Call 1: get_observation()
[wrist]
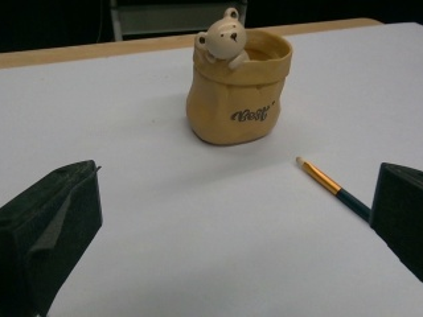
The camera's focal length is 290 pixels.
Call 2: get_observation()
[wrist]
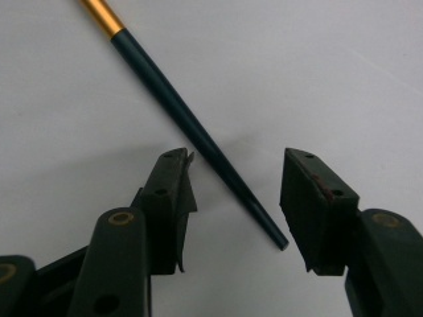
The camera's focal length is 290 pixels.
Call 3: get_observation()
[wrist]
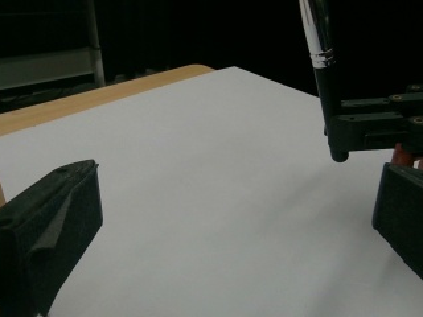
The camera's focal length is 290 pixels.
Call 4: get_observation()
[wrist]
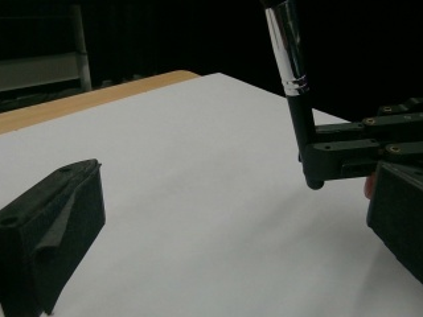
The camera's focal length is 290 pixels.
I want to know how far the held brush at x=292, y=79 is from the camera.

148 millimeters

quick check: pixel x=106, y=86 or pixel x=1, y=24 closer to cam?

pixel x=1, y=24

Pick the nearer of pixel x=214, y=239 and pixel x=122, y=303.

pixel x=122, y=303

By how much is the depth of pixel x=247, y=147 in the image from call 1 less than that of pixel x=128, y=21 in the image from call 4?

1841 millimeters

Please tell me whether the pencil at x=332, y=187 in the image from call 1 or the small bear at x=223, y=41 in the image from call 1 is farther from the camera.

the pencil

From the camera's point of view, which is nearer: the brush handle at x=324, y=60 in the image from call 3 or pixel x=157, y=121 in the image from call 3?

the brush handle at x=324, y=60 in the image from call 3

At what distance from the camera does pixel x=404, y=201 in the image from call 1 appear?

81 millimeters

